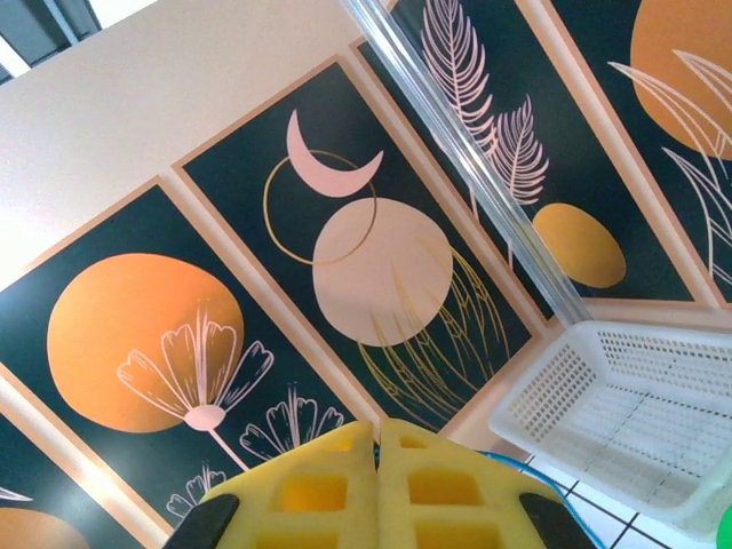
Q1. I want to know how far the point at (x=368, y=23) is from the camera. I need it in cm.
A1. Approximately 74.2 cm.

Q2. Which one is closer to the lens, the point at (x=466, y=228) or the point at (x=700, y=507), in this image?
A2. The point at (x=700, y=507).

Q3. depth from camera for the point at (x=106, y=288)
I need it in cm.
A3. Approximately 63.8 cm.

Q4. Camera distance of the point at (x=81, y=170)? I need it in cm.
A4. Approximately 62.5 cm.

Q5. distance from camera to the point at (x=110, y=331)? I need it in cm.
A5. Approximately 64.0 cm.

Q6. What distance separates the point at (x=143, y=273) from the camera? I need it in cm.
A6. Approximately 65.3 cm.

